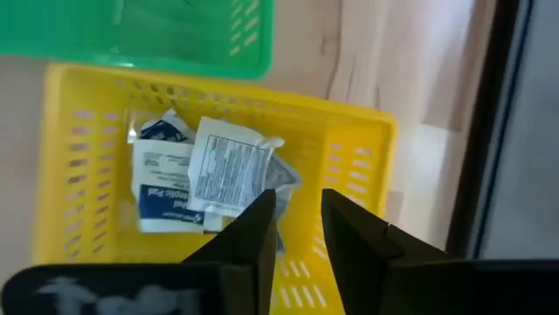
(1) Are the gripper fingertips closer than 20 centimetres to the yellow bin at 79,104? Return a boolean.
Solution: True
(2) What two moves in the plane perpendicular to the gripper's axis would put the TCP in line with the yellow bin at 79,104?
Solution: 9.4 centimetres to the left, 3.5 centimetres up
